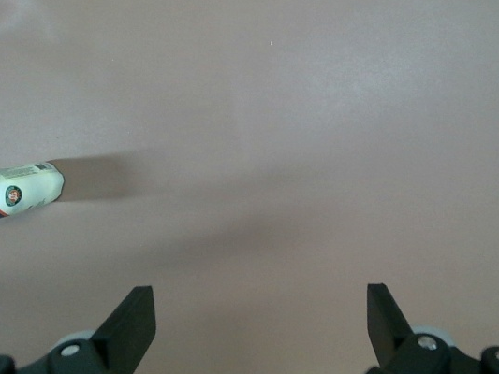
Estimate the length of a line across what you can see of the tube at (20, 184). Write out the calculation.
Real span ≈ 6.6 cm
Opposite edges: (18, 166), (25, 210)
Apparent span = √((25 - 18)² + (210 - 166)²) = 45 px
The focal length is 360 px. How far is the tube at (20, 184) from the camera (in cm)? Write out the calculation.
Depth = focal length · real span / apparent span = 360 · 6.6 / 45 = 52.8 cm
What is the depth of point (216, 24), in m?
0.58
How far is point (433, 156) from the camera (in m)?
0.58
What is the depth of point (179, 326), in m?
0.64
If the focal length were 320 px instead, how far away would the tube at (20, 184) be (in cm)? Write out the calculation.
Depth = focal length · real span / apparent span = 320 · 6.6 / 45 = 46.9 cm
